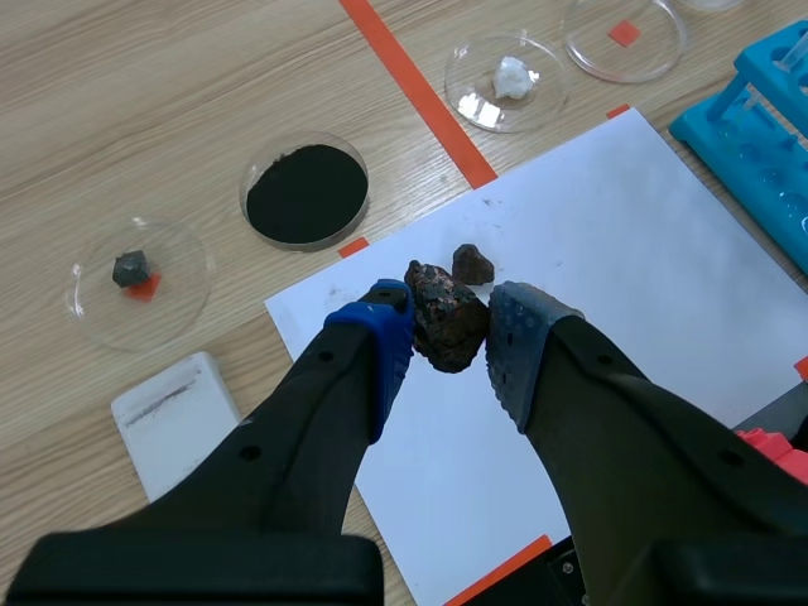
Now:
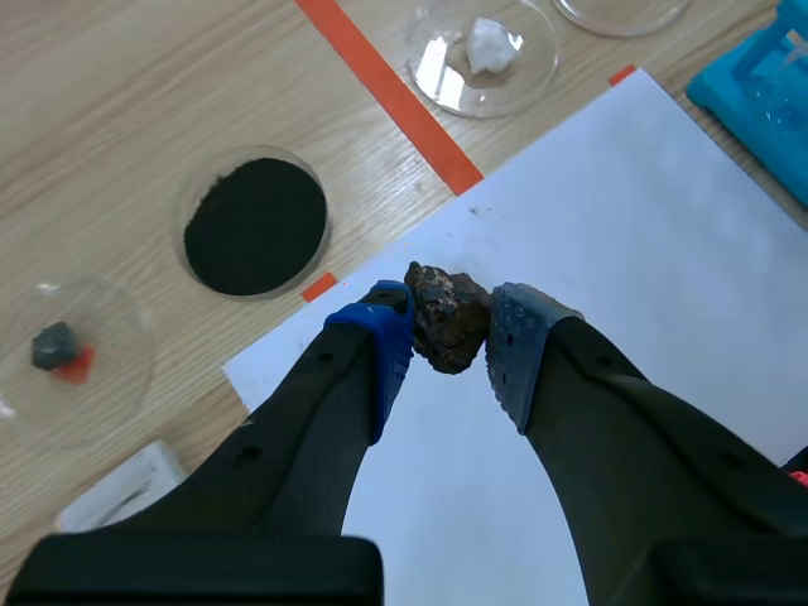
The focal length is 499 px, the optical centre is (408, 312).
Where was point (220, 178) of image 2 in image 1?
[282, 156]
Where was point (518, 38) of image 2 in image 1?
[536, 75]
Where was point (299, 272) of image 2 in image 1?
[339, 233]
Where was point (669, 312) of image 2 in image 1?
[642, 297]
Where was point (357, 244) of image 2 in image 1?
[389, 217]
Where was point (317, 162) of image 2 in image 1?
[364, 151]
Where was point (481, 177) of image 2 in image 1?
[496, 176]
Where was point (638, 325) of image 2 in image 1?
[614, 304]
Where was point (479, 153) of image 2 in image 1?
[495, 158]
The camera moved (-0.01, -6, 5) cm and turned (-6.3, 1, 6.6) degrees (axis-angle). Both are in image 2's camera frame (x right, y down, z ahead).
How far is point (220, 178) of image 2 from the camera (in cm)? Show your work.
Match in image 1: (282, 156)
Lens distortion: small
With the camera's turn undone = (282, 156) rotated by (6.3, -1, -6.6) degrees = (246, 110)
Disparity in y = 110 - 178 = -68 px
Pixels from centre = 110 - 312 = -202 px
Depth = (focal length * move down - pixels from centre * move ahead) / disparity = (499 * (-6) - (-202) * 5) / (-68) = (-2994 - (-1010)) / (-68) = -1984 / (-68) = 29.2 cm
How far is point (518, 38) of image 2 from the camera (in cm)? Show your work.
Match in image 1: (536, 75)
Lens distortion: small
With the camera's turn undone = (536, 75) rotated by (6.3, -1, -6.6) degrees = (502, -9)
Disparity in y = -9 - 38 = -47 px
Pixels from centre = -9 - 312 = -321 px
Depth = (focal length * move down - pixels from centre * move ahead) / disparity = (499 * (-6) - (-321) * 5) / (-47) = (-2994 - (-1605)) / (-47) = -1389 / (-47) = 29.6 cm
